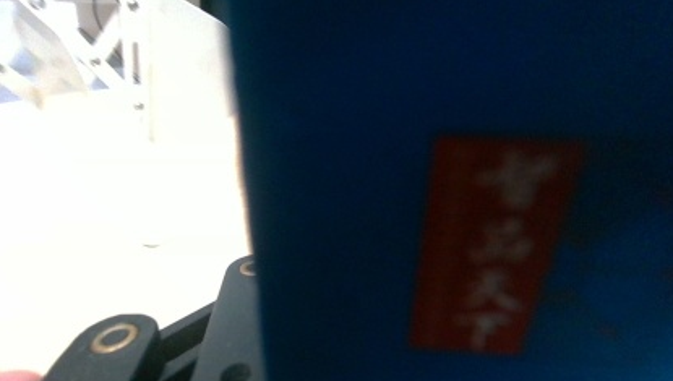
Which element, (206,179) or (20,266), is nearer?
(20,266)

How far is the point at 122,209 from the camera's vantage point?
1.054 feet

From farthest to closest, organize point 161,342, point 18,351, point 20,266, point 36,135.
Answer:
1. point 36,135
2. point 20,266
3. point 18,351
4. point 161,342

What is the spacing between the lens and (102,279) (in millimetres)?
270

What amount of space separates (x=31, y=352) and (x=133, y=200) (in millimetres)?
145

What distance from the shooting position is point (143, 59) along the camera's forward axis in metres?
0.343

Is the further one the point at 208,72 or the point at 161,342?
the point at 208,72

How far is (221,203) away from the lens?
1.203 feet

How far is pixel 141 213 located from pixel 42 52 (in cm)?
14.4

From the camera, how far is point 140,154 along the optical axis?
38.1cm

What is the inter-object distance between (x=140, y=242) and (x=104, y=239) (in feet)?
0.090

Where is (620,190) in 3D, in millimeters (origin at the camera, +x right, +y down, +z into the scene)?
(32, 0, 39)

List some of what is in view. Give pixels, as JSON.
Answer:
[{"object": "blue cover", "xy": [446, 192]}]

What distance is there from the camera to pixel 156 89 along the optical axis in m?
0.360

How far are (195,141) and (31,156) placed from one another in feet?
0.501

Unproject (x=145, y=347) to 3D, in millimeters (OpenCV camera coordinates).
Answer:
(-34, 28, 62)

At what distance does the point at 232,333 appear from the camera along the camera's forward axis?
63mm

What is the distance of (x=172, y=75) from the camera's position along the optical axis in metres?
0.334
